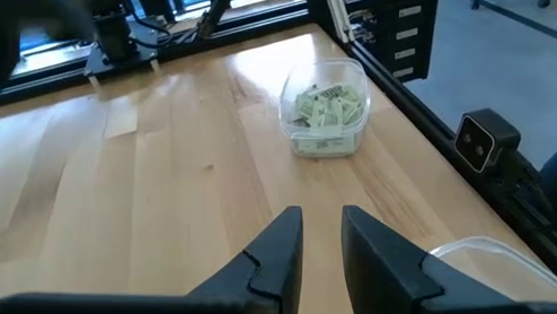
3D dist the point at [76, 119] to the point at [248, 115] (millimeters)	278
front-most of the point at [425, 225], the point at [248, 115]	point at [425, 225]
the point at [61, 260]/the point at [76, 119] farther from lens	point at [76, 119]
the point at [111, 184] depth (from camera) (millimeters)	432
